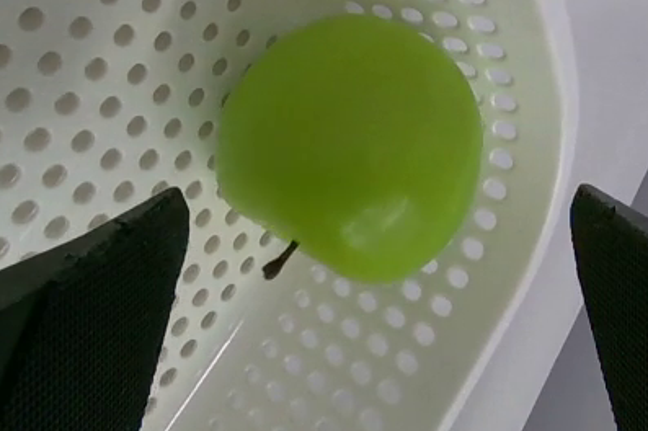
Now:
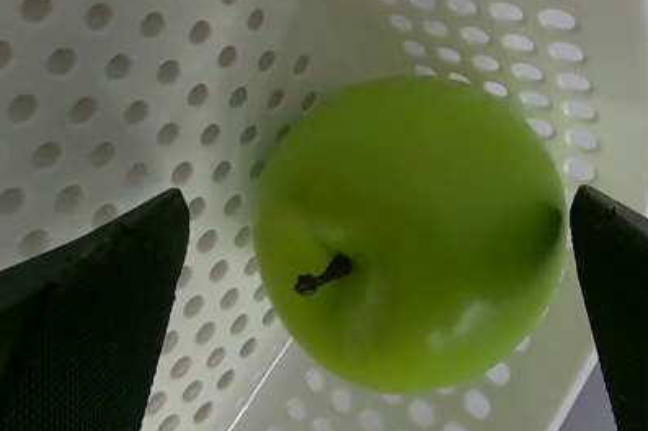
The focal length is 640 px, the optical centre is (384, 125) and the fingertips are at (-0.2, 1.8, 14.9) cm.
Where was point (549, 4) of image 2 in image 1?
out of view
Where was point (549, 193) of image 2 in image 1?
[478, 147]
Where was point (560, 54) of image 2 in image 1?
[477, 26]
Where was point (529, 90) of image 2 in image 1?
[458, 60]
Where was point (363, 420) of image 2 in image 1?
[327, 354]
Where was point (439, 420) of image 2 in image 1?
[392, 349]
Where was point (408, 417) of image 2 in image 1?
[366, 348]
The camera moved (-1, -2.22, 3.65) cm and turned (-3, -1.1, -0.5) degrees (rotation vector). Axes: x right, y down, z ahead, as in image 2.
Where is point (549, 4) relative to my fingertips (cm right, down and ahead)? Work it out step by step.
In image 1: out of view, so can't triangulate
Depth ≈ 13.9 cm
Right of the camera = (x − centre x) × depth ÷ focal length = (549 − 384) × 13.9 ÷ 640 = 3.6 cm
Down from the camera = (y − centre y) × depth ÷ focal length = (4 − 125) × 13.9 ÷ 640 = -2.6 cm
From the fingertips = (right, down, depth) − fingertips = (3.6, -2.6, 13.9) − (-0.2, 1.8, 14.9) = (3.8, -4.4, -1.0) cm
Between the fingers? no
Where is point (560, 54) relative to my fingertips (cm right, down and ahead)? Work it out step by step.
In image 1: (477, 26)
Lens distortion: small
With the camera's turn undone = (477, 26) rotated by (3, 1.1, 0.5) degrees = (492, -8)
Disparity in x = 492 − 560 = -68 px
Pixels from centre = 492 − 384 = 108 px
Depth = (focal length × move right − pixels from centre × move ahead) ÷ disparity = (640 × (-1) − 108 × 3.65) ÷ (-68) = (-640 − 394.2) ÷ (-68) = -1034.2 ÷ (-68) = 15.2 cm
Right of the camera = (x − centre x) × depth ÷ focal length = (560 − 384) × 15.2 ÷ 640 = 4.2 cm
Down from the camera = (y − centre y) × depth ÷ focal length = (54 − 125) × 15.2 ÷ 640 = -1.7 cm
From the fingertips = (right, down, depth) − fingertips = (4.2, -1.7, 15.2) − (-0.2, 1.8, 14.9) = (4.4, -3.5, 0.3) cm
Between the fingers? no
